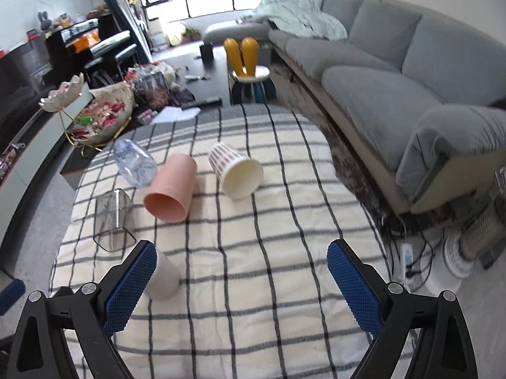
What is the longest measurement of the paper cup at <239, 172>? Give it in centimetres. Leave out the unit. 9.6
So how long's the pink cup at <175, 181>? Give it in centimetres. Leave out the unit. 11.8
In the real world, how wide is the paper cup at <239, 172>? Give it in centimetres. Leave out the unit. 6.3
